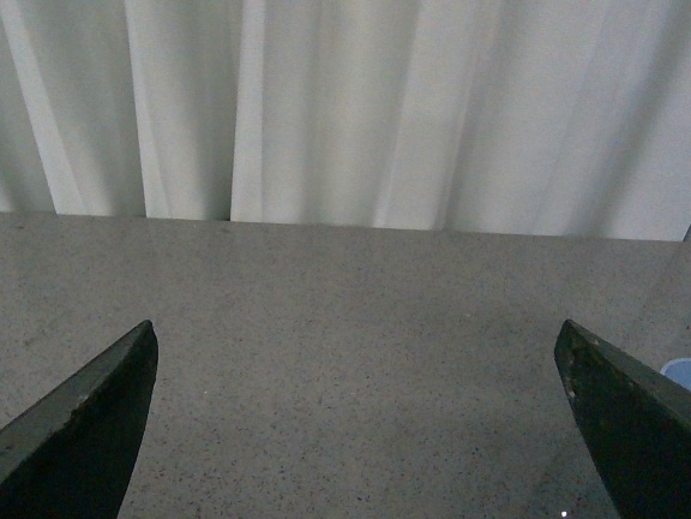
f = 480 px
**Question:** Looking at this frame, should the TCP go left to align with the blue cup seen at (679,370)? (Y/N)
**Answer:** N.

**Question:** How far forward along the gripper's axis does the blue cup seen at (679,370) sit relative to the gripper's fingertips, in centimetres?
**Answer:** 17.4 centimetres.

